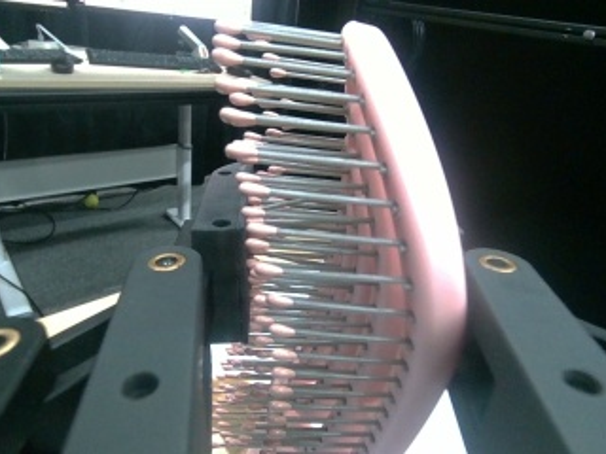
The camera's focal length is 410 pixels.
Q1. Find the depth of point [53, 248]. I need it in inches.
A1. 64.0 inches

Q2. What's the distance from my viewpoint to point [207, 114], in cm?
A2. 215.7 centimetres

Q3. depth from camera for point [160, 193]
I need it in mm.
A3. 2179 millimetres

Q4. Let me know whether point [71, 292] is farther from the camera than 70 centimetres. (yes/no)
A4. yes

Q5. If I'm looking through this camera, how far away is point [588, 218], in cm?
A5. 105.0 centimetres

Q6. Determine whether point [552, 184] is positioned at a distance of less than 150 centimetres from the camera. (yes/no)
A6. yes

